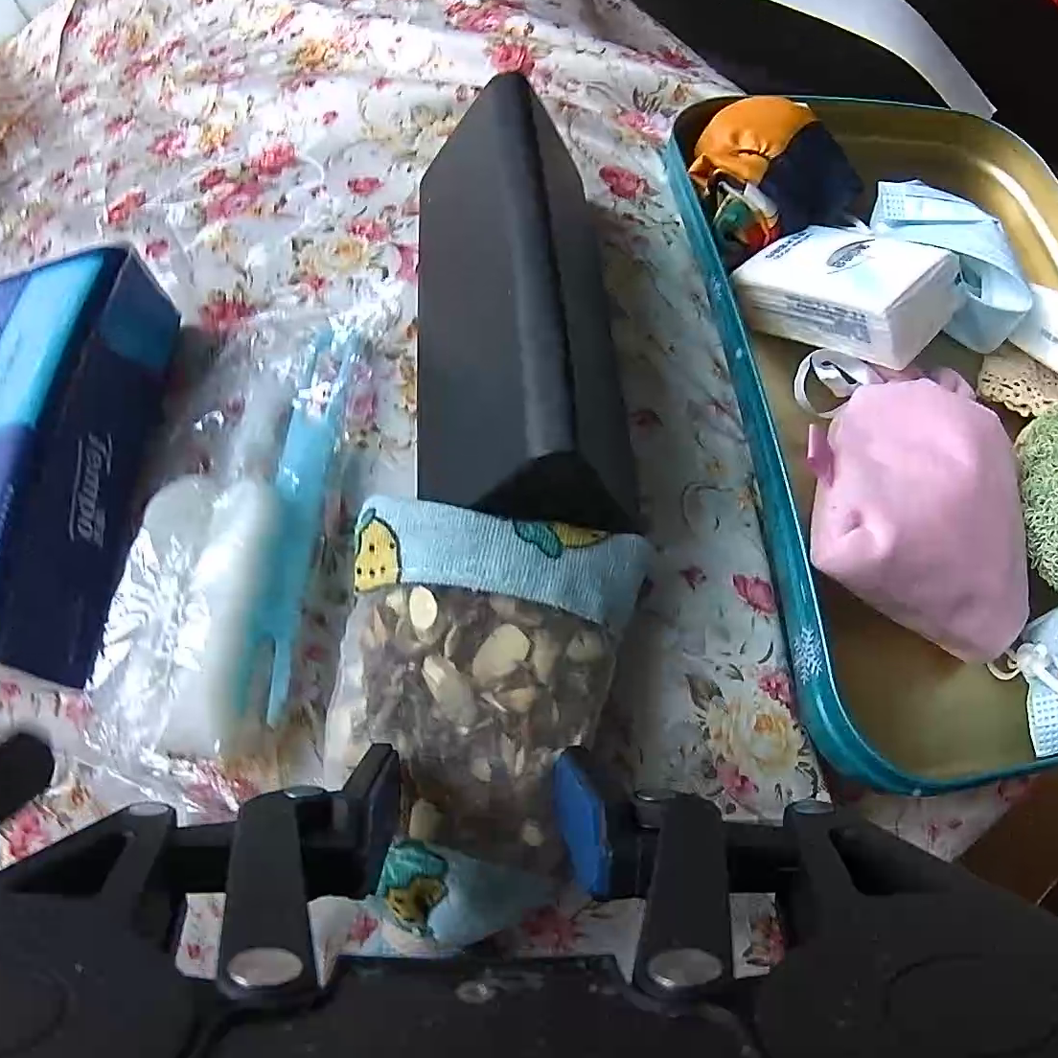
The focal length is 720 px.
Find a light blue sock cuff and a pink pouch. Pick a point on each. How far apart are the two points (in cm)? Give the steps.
Light blue sock cuff: at (501, 553), depth ≈ 16.6 cm
Pink pouch: at (920, 523), depth ≈ 15.4 cm
Gap across the image ≈ 10.6 cm
Depth gap = 16.6 - 15.4 = 1.2 cm
Straight-line distance = sqrt(gap across the image^2 + depth gap^2) = sqrt(10.6^2 + 1.2^2) = 10.7 cm
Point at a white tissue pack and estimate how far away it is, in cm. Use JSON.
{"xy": [844, 292], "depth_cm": 18.6}
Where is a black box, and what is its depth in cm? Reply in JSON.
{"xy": [510, 310], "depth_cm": 16.7}
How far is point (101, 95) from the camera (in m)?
0.36
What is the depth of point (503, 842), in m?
0.15
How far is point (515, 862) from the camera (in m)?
0.15
